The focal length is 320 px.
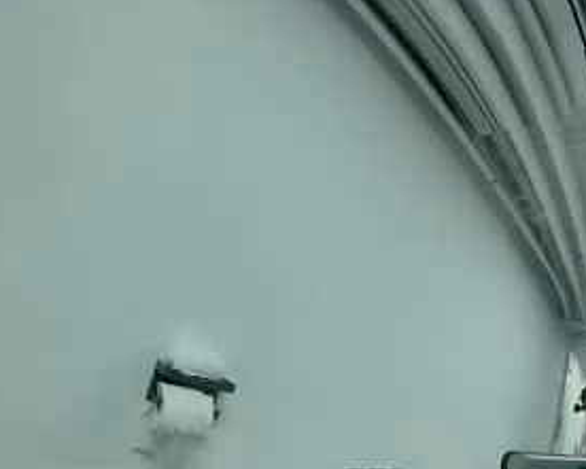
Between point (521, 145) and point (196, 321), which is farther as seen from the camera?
point (521, 145)

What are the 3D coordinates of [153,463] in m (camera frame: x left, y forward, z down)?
(0.351, 0.612, 0.504)

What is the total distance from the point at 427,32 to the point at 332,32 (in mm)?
440

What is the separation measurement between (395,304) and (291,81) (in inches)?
34.46

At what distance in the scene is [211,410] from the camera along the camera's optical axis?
0.61 metres

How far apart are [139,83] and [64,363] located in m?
0.65

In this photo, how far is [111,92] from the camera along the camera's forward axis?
2.401 ft

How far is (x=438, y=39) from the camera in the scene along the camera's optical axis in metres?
1.28

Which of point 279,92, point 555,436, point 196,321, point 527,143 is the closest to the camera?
point 196,321

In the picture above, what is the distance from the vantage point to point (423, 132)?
1481 millimetres

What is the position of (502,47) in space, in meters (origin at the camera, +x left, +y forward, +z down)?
(-0.844, 1.179, -0.870)

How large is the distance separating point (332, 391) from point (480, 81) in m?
1.43

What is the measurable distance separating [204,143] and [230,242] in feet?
0.86

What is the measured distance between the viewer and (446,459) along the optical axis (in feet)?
4.13

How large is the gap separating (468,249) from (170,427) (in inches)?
64.35

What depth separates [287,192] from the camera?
38.21 inches

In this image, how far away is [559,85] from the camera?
1.16m

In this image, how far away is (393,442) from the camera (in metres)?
1.05

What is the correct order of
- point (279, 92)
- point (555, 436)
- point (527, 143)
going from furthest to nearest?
1. point (555, 436)
2. point (527, 143)
3. point (279, 92)

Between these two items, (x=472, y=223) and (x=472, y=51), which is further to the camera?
(x=472, y=223)

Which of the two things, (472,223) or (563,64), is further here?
(472,223)

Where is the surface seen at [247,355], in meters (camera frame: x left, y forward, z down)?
(0.128, 0.807, 0.311)

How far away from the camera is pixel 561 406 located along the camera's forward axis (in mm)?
2955
